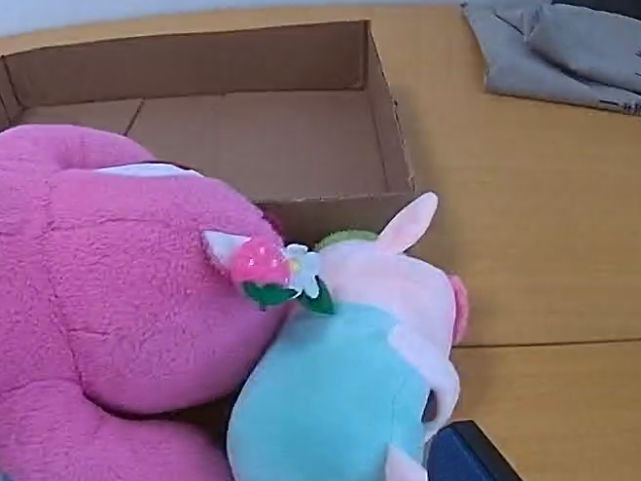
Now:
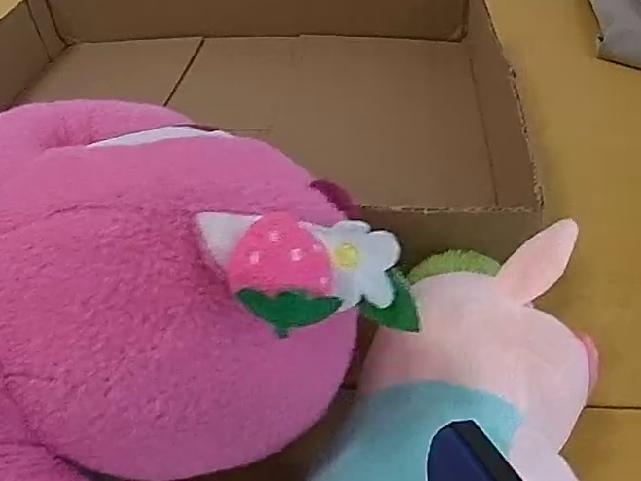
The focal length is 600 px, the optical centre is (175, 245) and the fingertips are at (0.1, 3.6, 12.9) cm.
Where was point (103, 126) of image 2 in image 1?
[93, 150]
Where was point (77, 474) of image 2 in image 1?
[97, 406]
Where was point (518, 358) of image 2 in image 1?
[393, 283]
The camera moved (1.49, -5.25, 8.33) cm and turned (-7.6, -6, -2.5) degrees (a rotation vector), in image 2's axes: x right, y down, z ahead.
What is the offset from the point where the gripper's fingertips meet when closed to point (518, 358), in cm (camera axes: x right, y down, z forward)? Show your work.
Match in image 1: (393, 283)
Lens distortion: too large to triangulate
Depth ≈ 18.3 cm
Right of the camera ≈ 12.0 cm
Down from the camera ≈ 4.0 cm
Offset = (right, down, depth) − fingertips = (12.0, 4.0, 18.3) − (0.1, 3.6, 12.9) = (11.9, 0.4, 5.4) cm
If I closed now, would that point be between the fingertips? no
